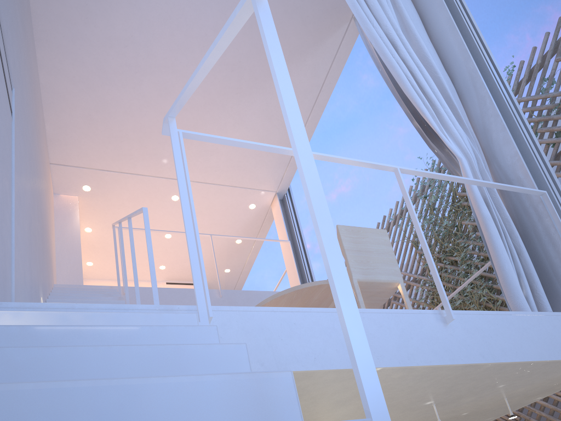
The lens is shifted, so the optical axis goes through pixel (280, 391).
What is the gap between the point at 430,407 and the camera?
155 centimetres

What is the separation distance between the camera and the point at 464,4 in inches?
82.8

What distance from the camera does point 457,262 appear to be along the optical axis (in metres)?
4.23

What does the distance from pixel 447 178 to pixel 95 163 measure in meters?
2.77

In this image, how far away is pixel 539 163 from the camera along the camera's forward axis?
1.76 metres

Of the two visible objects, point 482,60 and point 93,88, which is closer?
point 482,60

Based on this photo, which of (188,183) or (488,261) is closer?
(188,183)

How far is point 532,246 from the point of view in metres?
1.70

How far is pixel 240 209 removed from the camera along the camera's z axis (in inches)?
156

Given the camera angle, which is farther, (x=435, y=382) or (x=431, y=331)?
(x=435, y=382)

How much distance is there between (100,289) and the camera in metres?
2.80

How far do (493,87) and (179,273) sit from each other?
3.35 meters

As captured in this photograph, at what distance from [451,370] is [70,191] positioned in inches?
133

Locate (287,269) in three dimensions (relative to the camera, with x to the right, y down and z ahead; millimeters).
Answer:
(61, -1016, 3743)

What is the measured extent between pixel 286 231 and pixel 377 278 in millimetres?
2532

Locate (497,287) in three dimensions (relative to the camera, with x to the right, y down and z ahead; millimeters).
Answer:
(1824, -878, 3795)

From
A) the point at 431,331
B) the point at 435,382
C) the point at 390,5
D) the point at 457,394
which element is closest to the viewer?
the point at 431,331

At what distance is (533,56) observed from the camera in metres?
3.57

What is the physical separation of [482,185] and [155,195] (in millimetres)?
2852

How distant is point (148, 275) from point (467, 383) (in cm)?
390

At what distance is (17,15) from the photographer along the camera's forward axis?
173 cm

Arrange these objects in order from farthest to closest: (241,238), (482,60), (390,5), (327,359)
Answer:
(241,238)
(390,5)
(482,60)
(327,359)

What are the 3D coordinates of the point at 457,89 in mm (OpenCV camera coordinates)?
(779, -1335, 1988)
